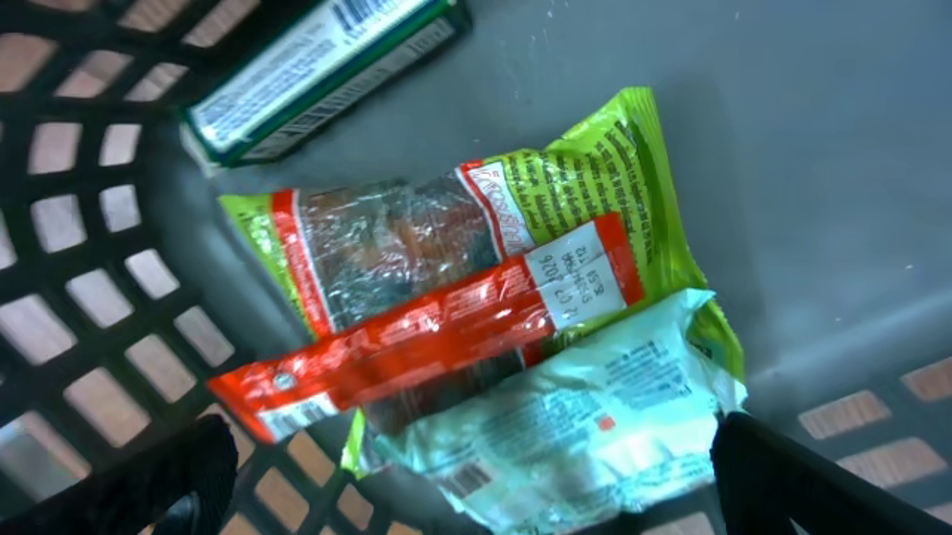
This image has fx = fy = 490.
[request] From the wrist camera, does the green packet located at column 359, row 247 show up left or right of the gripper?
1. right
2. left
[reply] 2.
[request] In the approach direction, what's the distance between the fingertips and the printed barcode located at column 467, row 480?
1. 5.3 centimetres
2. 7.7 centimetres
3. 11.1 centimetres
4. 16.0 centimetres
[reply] 1.
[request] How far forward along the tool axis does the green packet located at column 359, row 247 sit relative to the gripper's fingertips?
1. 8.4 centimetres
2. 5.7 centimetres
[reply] 1.
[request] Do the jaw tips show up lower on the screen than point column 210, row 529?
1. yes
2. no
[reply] 2.
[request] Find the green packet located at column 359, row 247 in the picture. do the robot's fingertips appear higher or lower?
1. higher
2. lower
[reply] 2.
